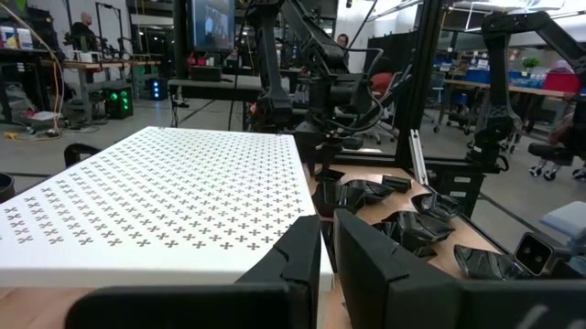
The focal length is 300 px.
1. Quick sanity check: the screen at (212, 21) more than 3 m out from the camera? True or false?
false
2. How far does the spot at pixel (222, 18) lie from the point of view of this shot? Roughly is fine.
~1.3 m
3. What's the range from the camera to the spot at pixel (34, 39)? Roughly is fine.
~3.6 m
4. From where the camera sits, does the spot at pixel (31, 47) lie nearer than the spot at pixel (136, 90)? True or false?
true
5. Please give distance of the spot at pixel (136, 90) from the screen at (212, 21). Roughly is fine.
~5.1 m
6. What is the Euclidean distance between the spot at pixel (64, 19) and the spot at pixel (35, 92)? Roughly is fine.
~1.2 m
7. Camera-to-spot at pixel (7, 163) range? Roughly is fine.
~2.8 m
